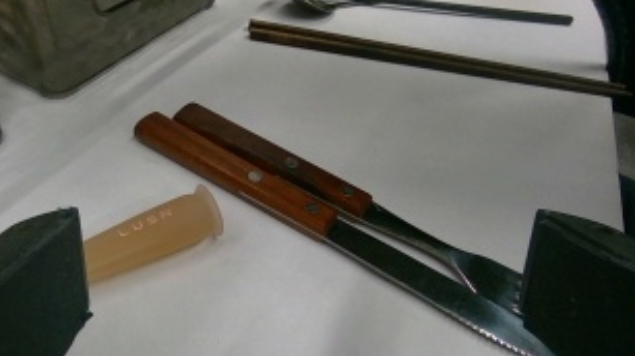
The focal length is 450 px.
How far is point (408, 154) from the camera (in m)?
0.225
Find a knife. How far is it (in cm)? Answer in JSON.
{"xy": [303, 210], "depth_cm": 17.9}
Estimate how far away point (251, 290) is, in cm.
16.3
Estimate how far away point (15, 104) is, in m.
0.218
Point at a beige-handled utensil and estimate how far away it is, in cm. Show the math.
Location: (185, 220)
Opposite edges: (140, 214), (159, 258)
Apparent span = sqrt((159 - 140)**2 + (258 - 214)**2) = 48 px
True span ~ 1.7 cm
Depth = focal length * true span / apparent span = 450 * 1.7 / 48 = 15.9 cm
